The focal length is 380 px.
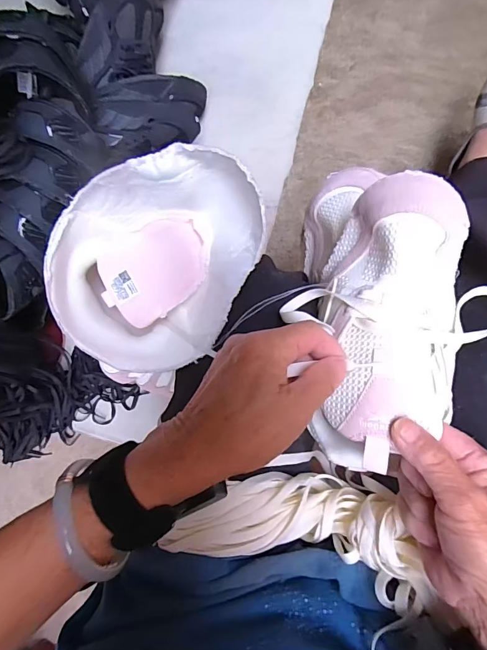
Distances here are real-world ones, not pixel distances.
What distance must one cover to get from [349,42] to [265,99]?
174 mm

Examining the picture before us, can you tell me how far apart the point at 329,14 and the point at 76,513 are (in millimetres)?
858

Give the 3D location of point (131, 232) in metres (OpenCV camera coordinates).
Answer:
(-0.096, -0.079, 0.325)

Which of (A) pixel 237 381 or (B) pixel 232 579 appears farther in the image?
(B) pixel 232 579

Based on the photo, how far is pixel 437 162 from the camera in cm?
66.4

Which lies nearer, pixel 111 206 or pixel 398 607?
pixel 398 607

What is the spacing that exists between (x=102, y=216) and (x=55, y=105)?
0.320m

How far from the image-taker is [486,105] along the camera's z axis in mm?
520

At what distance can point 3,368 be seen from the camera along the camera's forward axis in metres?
0.613

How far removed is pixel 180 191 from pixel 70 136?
1.146 feet

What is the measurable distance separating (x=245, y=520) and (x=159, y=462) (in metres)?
0.129

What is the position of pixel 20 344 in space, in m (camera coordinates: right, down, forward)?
(-0.392, 0.035, 0.654)

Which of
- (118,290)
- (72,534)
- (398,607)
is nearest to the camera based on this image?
(72,534)

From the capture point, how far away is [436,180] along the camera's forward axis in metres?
0.260

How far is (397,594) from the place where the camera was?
10.57 inches

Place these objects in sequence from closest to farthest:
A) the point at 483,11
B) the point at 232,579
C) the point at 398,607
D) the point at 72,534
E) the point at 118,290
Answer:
the point at 72,534 < the point at 398,607 < the point at 232,579 < the point at 118,290 < the point at 483,11

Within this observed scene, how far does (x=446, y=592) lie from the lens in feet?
0.730

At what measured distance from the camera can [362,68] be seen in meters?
0.685

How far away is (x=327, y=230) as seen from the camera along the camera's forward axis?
13.34 inches

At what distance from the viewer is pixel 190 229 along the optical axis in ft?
1.013

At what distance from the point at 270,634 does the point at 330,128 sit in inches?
28.48

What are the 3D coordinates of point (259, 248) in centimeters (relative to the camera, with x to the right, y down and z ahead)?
(1.1, -5.2, 26.2)

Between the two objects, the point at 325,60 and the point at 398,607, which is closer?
the point at 398,607
